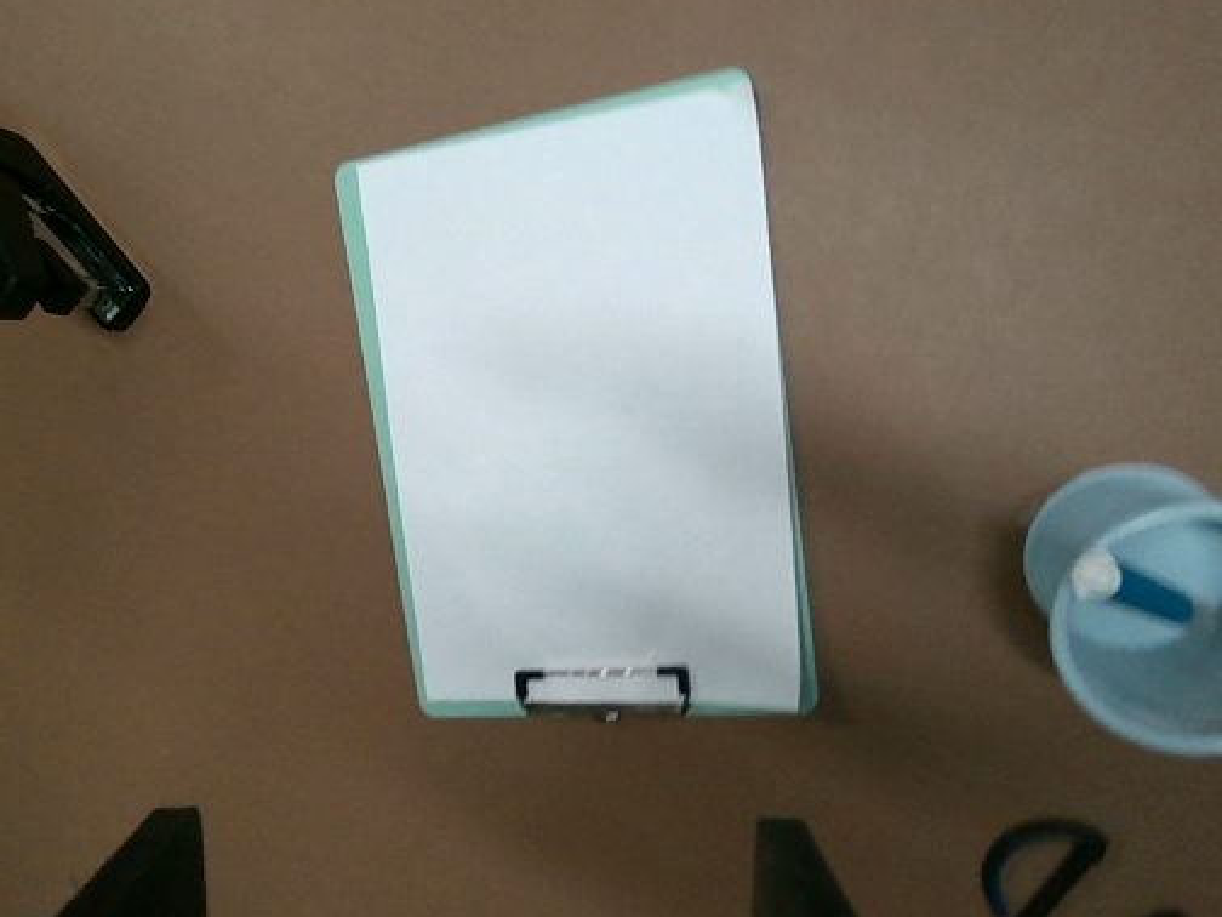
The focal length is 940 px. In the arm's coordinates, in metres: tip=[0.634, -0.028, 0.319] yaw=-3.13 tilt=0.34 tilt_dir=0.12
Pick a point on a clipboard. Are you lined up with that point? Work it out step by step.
Clipboard: pixel (561, 275)
Spot straight below the gripper: (735, 523)
Error right in the picture: about -0.088 m
Error up in the picture: about 0.122 m
Picture right, in the arm's axes = (cos(yaw), sin(yaw)) = (cos(-3.13), sin(-3.13)) = (-1.000, -0.012)
Picture up, in the arm's axes = (-sin(yaw), cos(yaw)) = (0.012, -1.000)
Move = error right * picture right + error up * picture up = -0.088 * (-1.000, -0.012) + 0.122 * (0.012, -1.000) = (0.089, -0.121) m
Goal = tip + move = (0.634, -0.028) + (0.089, -0.121) = (0.723, -0.149) m
Distance to move = sqrt(0.089^2 + (-0.121)^2) = 0.150 m
Lined up (within 0.02 m)? 0.150 >= 0.02, so no
